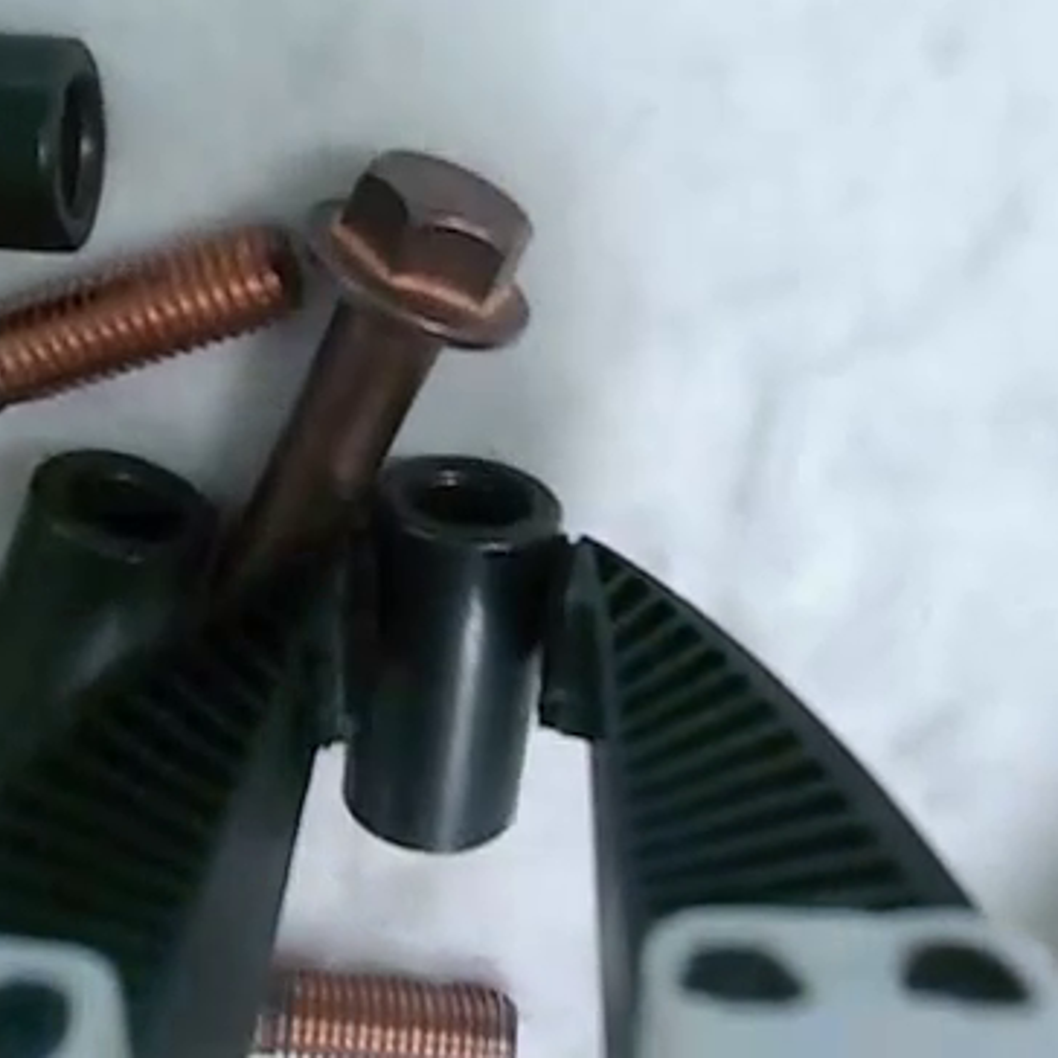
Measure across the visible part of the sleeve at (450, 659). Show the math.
Real size ≈ 3.7 cm
Edge pixels: (423, 849), (480, 461)
Apparent size = √((480 − 423)² + (849 − 461)²) = 392 px
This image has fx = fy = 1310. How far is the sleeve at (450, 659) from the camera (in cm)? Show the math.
Distance = focal length × real size / apparent size = 1310 × 3.7 / 392 = 12.4 cm
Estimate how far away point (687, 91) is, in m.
0.109
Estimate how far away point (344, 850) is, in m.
0.147
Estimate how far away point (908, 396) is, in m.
0.121
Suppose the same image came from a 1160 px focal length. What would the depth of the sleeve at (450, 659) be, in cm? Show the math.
Distance = focal length × real size / apparent size = 1160 × 3.7 / 392 = 10.9 cm
